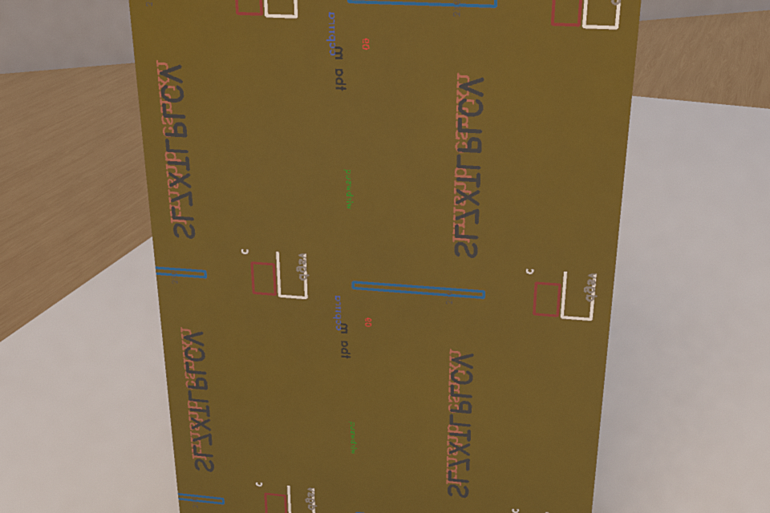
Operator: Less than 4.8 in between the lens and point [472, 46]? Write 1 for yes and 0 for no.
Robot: 0
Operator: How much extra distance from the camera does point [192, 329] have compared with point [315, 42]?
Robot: around 1.2 in
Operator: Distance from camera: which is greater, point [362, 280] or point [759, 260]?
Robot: point [759, 260]
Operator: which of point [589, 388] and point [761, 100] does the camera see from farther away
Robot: point [761, 100]
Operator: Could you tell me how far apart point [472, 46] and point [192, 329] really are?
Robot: around 3.4 in
